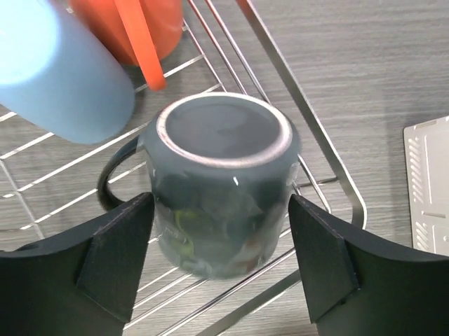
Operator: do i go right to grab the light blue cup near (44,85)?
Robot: No.
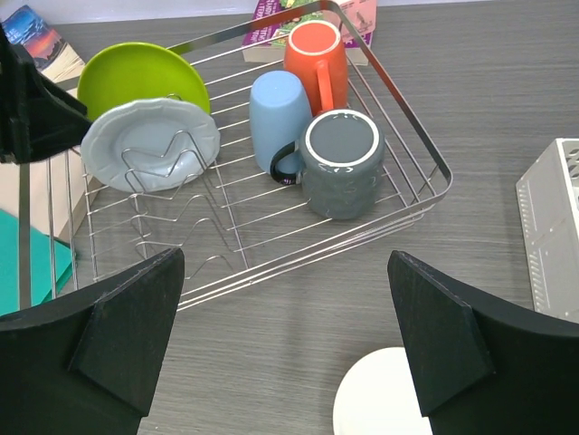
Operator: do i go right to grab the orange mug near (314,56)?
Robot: Yes.
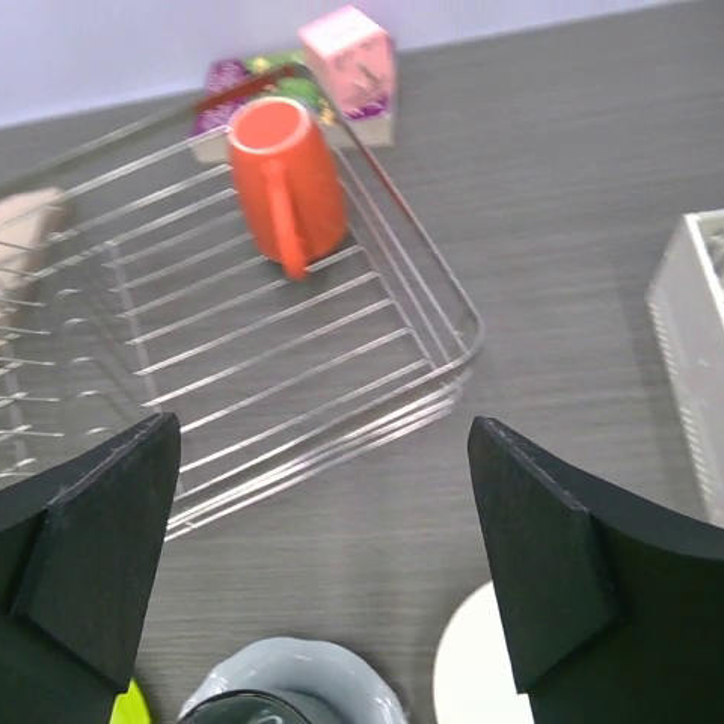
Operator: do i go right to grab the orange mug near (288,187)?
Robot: No.
